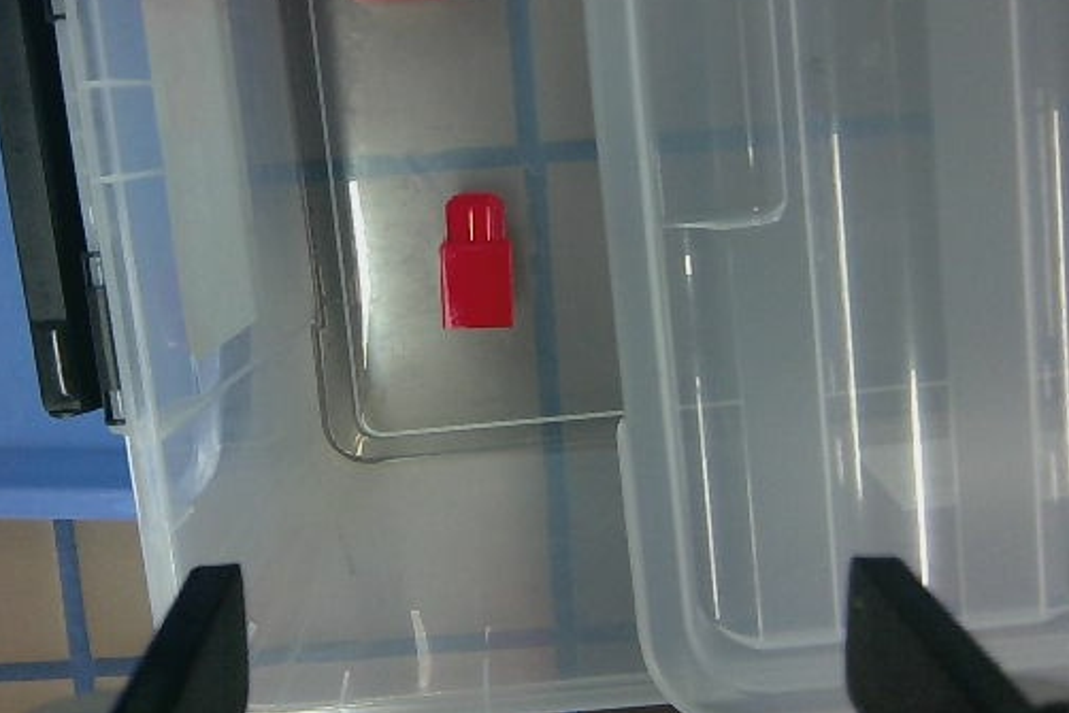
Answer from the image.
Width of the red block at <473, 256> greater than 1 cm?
Yes
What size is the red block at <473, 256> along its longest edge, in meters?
About 0.06 m
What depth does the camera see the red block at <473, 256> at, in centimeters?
About 42 cm
